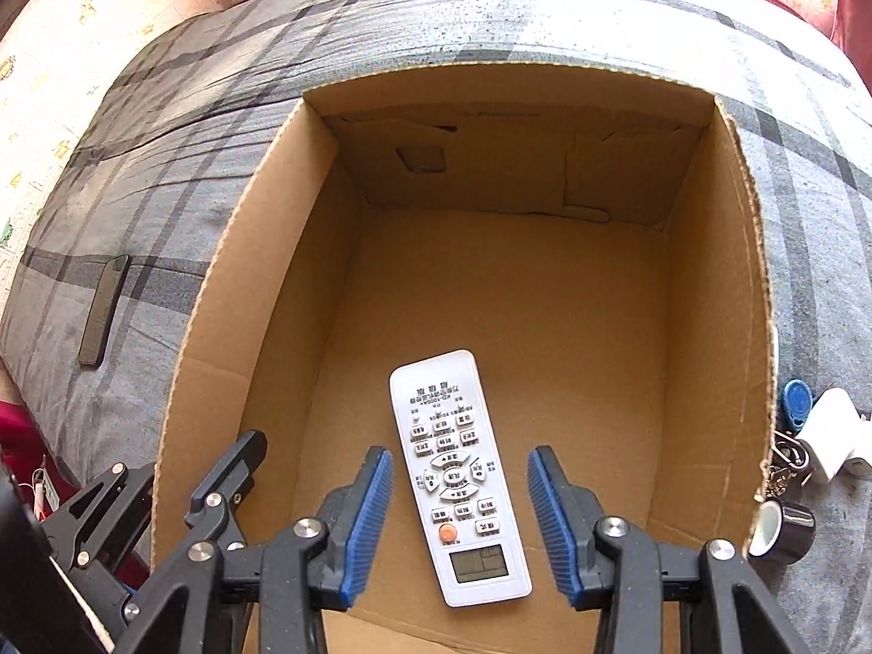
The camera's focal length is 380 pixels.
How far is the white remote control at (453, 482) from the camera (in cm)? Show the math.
Actual size ≈ 4.5 cm
Endpoints: (414, 492), (502, 470)
Size in the image = √((502 − 414)² + (492 − 470)²) = 91 px
Distance from the camera = focal length × actual size ÷ size in the image = 380 × 4.5 ÷ 91 = 18.8 cm
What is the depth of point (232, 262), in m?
0.139
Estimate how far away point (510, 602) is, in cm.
17.3
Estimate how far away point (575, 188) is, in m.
0.200
